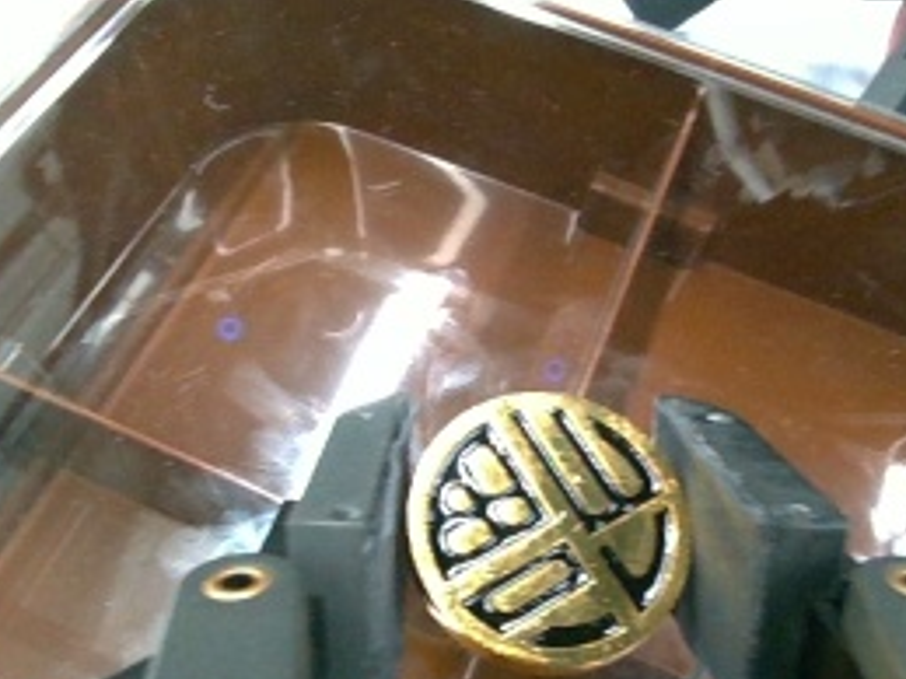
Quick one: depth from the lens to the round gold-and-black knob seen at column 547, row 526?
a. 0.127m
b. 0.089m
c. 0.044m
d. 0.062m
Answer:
b. 0.089m
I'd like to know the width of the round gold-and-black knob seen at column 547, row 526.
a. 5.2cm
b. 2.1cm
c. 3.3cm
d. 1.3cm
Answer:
c. 3.3cm
